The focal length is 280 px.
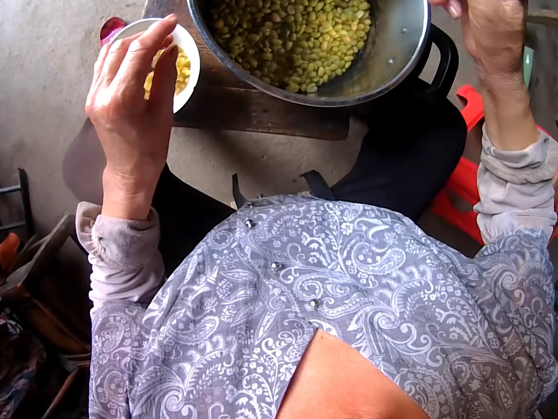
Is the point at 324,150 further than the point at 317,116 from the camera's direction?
Yes

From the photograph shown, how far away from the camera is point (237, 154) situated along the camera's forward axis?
764 mm

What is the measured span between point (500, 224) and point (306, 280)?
0.232m

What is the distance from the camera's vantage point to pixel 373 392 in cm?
14.6

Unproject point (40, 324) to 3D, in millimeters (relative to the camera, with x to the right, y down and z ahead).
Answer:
(-690, 357, 534)

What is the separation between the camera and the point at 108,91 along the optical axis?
0.502 ft

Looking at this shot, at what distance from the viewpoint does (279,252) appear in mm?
255

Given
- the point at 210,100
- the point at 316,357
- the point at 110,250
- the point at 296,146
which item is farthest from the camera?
the point at 296,146

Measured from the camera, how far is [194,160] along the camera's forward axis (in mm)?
744

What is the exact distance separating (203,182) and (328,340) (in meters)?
0.665

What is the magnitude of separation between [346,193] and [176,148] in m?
0.483

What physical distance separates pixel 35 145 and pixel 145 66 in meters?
0.929

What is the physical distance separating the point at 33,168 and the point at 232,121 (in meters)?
0.877

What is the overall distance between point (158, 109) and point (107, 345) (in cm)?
22.0

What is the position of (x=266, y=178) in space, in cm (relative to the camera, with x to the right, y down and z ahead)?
(-3.7, -8.9, 80.2)

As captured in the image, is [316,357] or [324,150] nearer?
[316,357]

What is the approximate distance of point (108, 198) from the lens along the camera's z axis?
23.1 cm

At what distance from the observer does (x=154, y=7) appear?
0.944ft

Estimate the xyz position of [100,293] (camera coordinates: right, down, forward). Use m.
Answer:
(-0.213, 0.105, 0.274)

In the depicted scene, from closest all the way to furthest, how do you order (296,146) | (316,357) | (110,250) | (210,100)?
(316,357), (110,250), (210,100), (296,146)

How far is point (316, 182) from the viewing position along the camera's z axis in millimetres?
500

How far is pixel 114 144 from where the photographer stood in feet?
0.599
